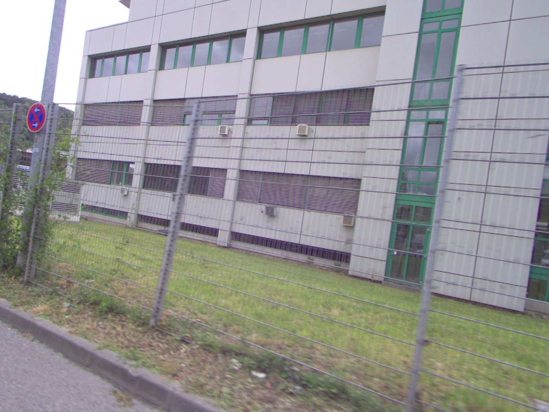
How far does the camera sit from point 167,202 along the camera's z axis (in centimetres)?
2199

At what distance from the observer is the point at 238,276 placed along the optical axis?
284 inches

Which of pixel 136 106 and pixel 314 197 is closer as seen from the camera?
pixel 136 106

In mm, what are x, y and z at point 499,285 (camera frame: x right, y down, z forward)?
(7909, 2712, 13484)

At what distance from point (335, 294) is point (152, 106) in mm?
4599

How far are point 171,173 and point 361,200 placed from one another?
12373 millimetres

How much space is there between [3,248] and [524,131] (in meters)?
6.25

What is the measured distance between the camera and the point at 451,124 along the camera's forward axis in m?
2.54

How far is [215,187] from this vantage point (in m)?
20.7

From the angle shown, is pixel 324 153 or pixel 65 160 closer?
pixel 65 160

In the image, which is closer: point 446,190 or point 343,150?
point 446,190

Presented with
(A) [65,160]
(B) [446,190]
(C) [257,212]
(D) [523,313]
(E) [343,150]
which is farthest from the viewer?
(C) [257,212]

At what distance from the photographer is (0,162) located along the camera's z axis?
16.9ft

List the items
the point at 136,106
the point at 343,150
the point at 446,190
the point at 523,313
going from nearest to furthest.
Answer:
the point at 446,190
the point at 136,106
the point at 523,313
the point at 343,150

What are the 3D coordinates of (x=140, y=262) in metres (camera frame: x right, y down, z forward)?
(-2.83, 1.15, 7.42)

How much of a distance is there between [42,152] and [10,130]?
916mm

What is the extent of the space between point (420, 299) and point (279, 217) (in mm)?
8648

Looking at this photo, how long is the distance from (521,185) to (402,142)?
13195 millimetres

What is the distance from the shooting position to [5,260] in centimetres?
507

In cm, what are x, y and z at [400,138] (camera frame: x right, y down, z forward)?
(92, -47, 277)

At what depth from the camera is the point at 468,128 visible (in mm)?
2520

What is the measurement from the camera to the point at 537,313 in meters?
13.7

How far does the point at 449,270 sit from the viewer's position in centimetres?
1421
